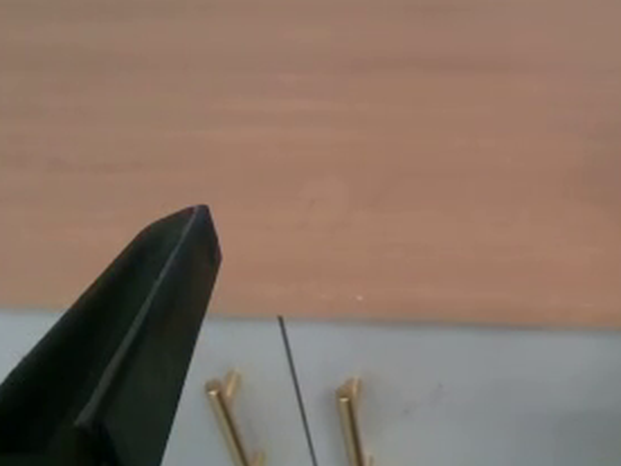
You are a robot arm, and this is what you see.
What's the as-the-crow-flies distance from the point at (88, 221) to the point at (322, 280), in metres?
0.156 m
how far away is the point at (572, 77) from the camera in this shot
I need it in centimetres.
54.9 cm
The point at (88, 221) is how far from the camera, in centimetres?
47.3 cm
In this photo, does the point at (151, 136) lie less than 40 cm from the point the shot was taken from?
no
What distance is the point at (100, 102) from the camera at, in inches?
22.9 in
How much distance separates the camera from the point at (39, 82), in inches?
24.2 in
